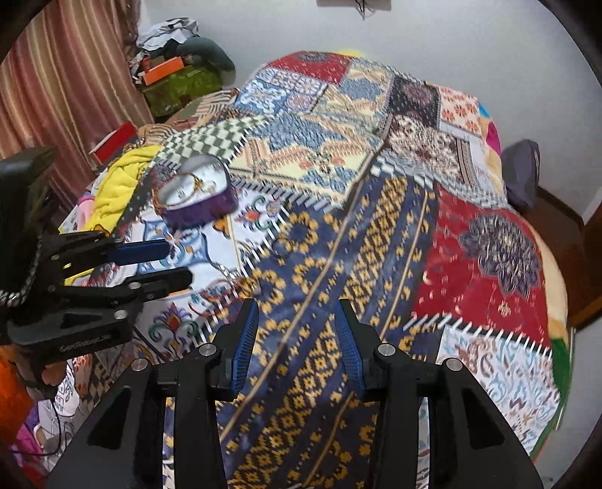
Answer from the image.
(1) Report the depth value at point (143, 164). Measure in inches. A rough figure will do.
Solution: 18
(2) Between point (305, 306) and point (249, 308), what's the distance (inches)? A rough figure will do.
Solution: 4
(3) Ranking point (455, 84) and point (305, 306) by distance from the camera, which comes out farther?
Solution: point (455, 84)
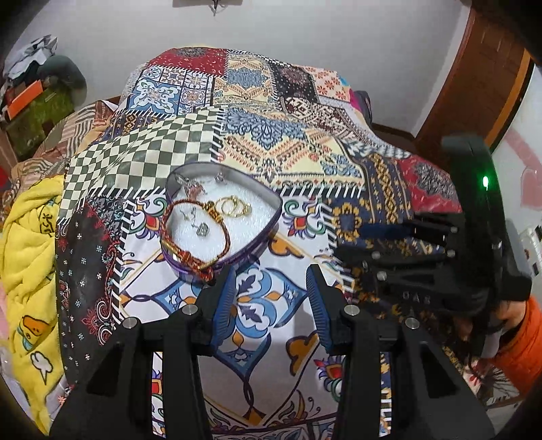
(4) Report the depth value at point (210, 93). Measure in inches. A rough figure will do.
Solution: 18
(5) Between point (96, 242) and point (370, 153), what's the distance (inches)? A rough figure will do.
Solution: 14
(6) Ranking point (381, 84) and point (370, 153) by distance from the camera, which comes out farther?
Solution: point (381, 84)
